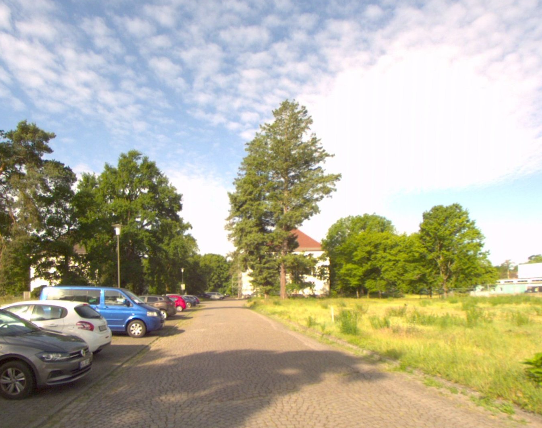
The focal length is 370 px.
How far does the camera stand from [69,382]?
5.08 m

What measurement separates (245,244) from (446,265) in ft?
82.5

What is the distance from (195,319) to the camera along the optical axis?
22006 mm

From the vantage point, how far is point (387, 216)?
79563 millimetres

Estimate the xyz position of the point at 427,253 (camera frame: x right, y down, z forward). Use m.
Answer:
(17.74, 4.85, 45.48)

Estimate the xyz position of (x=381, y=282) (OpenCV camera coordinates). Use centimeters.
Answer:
(1683, 1083, 5927)

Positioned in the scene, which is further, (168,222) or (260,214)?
(168,222)

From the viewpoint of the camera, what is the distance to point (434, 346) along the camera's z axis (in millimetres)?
9720

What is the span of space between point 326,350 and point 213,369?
4.15 meters

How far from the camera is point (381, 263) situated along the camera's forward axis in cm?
5704

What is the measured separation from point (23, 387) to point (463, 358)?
8.53 m

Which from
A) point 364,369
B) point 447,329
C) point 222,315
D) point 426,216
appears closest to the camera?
point 364,369

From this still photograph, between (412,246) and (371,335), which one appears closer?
(371,335)

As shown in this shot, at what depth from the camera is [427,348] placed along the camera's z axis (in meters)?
9.06

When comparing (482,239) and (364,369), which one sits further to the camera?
(482,239)

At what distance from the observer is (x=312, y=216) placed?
60.9 m

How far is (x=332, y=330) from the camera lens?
44.9ft

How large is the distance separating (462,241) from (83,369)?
45.7m

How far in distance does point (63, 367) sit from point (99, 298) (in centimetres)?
825

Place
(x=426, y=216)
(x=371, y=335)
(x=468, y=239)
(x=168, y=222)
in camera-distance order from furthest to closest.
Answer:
(x=168, y=222), (x=426, y=216), (x=468, y=239), (x=371, y=335)

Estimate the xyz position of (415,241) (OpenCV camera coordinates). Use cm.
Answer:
(1847, 394, 5167)

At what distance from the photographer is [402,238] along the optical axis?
190ft

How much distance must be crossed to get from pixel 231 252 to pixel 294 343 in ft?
160
